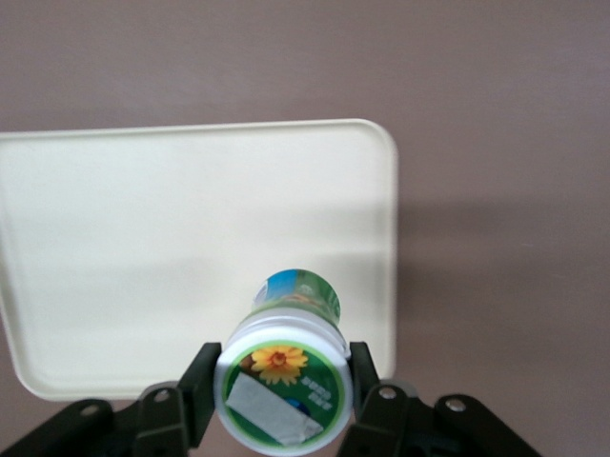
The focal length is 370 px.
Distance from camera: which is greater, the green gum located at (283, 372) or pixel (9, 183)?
pixel (9, 183)
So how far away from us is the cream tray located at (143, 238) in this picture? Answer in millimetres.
around 350 mm
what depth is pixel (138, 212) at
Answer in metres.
around 0.345 m
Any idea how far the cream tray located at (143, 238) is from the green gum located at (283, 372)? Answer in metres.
around 0.265 m
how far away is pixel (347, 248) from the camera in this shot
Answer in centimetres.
around 34.9 cm
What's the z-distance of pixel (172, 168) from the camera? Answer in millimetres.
around 336 mm
